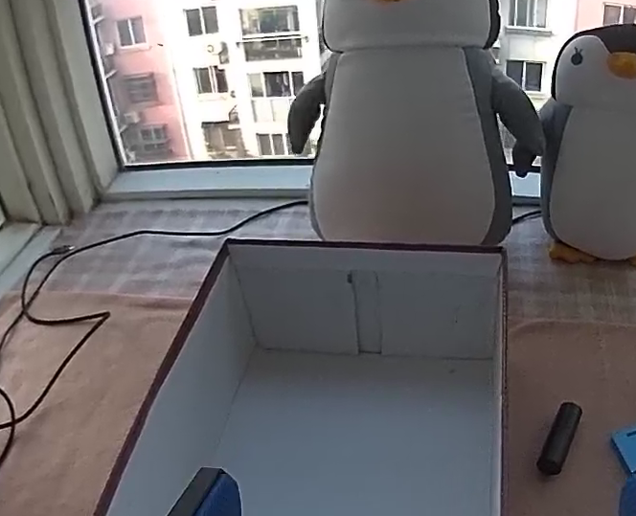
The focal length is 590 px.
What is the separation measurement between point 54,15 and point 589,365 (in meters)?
0.634

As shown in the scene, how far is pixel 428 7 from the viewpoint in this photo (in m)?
0.412

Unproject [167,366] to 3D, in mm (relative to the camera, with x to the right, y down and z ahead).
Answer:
(-87, 59, 324)

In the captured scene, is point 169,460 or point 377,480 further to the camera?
point 377,480

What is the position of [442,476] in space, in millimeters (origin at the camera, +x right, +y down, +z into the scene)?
(76, 138, 348)

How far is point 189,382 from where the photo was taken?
348mm

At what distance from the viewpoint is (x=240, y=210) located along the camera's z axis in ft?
2.129

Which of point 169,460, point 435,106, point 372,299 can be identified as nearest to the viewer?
point 169,460

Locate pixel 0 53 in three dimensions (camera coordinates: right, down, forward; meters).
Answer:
(-0.357, -0.228, 0.555)

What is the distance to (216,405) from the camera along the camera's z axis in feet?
1.286

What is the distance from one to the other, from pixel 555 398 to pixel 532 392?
1.8 centimetres

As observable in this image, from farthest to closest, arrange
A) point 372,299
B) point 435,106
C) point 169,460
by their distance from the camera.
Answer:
1. point 435,106
2. point 372,299
3. point 169,460

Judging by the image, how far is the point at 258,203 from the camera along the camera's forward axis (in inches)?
25.63

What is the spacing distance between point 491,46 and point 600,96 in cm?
9.9

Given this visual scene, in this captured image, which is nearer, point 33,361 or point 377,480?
point 377,480

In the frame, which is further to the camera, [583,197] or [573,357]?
[583,197]

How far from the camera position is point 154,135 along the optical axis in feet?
2.281

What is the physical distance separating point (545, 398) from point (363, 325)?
0.468ft

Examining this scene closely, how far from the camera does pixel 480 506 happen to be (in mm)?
325

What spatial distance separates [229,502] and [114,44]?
0.645m

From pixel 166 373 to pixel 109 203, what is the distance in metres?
0.443

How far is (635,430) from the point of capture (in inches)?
13.55

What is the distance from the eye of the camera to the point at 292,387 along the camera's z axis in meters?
0.427
